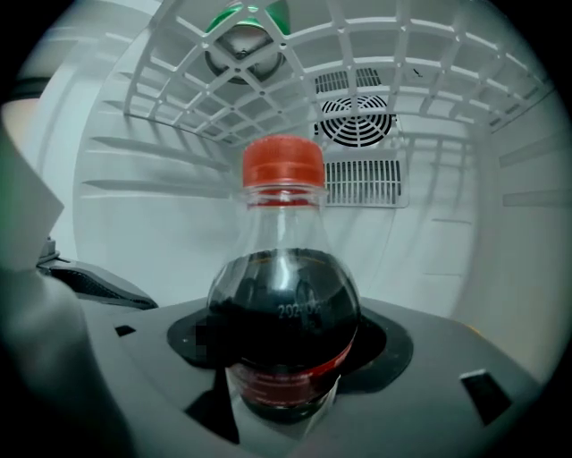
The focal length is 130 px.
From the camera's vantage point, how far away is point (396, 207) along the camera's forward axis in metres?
0.117

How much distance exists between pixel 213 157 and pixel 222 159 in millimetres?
15

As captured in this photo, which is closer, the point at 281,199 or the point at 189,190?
the point at 281,199

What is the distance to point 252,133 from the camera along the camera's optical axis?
0.479 ft

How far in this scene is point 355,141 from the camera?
12.0cm

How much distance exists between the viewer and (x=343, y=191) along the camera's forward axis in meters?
0.141

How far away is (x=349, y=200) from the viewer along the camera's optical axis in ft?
0.456

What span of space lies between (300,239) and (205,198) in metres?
0.141

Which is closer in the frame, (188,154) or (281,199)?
(281,199)

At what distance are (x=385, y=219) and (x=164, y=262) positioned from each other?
0.242 metres

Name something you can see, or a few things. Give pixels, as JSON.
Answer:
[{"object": "wire shelf", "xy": [429, 72]}, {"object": "cola bottle", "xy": [284, 313]}]

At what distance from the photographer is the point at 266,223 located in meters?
0.087

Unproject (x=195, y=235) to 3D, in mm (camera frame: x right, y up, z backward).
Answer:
(-113, -9, -149)

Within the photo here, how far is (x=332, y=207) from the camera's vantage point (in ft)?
0.488

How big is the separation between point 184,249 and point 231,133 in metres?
0.151

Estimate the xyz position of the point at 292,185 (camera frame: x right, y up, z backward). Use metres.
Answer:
(0.004, 0.027, -0.082)

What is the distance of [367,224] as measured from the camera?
0.436 feet

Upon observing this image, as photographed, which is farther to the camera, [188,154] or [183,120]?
[188,154]
